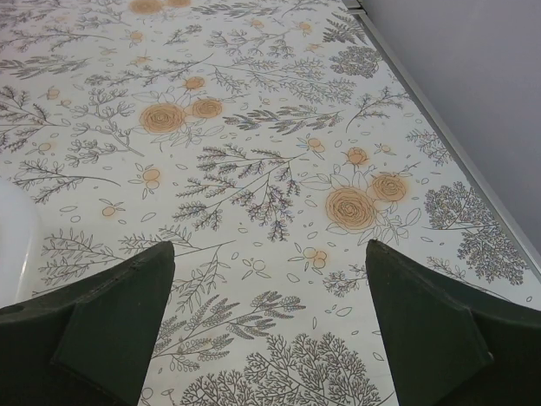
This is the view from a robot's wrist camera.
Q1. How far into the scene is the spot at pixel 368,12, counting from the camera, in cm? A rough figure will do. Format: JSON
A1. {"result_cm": 48}

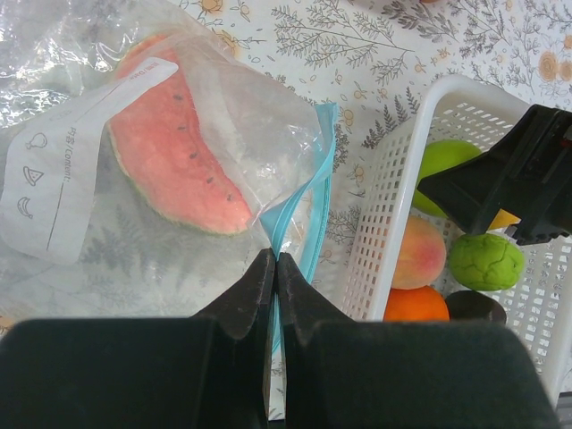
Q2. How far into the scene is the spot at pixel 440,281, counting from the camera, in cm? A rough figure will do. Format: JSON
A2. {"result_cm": 42}

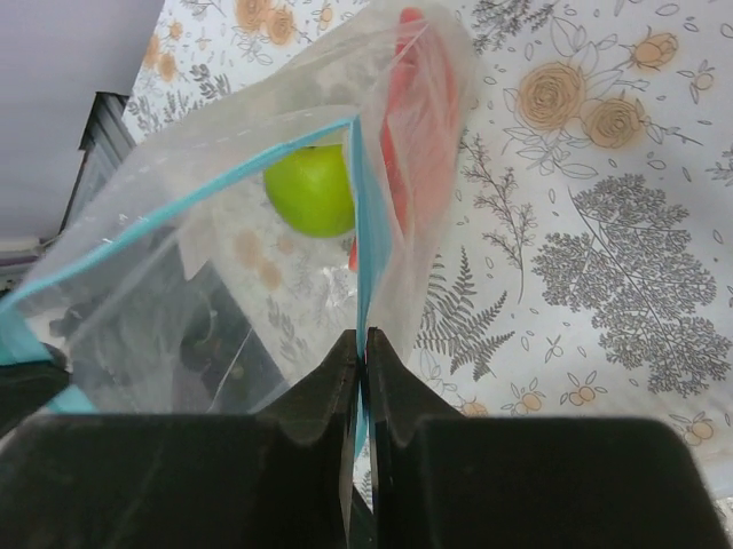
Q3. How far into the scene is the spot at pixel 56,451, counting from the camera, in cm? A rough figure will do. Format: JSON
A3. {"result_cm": 3}

